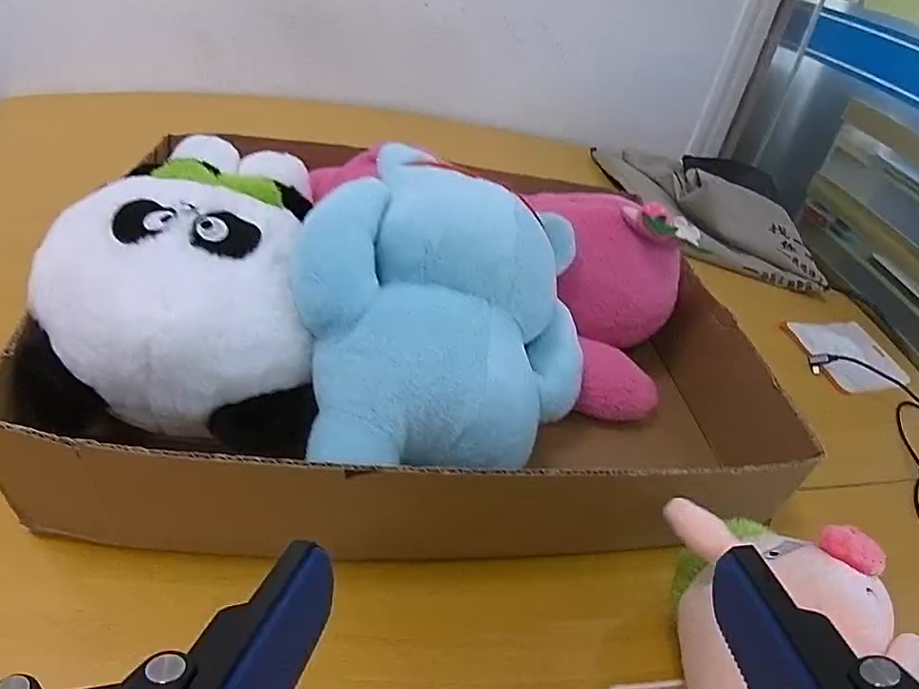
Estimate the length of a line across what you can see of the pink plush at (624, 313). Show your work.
Actual size ≈ 15.8 cm
Endpoints: (595, 193), (648, 413)
Size in the image = √((648 − 595)² + (413 − 193)²) = 226 px
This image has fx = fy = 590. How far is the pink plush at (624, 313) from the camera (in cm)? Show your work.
Depth = focal length × actual size ÷ size in the image = 590 × 15.8 ÷ 226 = 41.2 cm
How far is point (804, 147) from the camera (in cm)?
93.2
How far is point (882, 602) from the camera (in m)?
0.210
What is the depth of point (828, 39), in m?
0.830
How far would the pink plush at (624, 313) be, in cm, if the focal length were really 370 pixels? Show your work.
Depth = focal length × actual size ÷ size in the image = 370 × 15.8 ÷ 226 = 25.9 cm
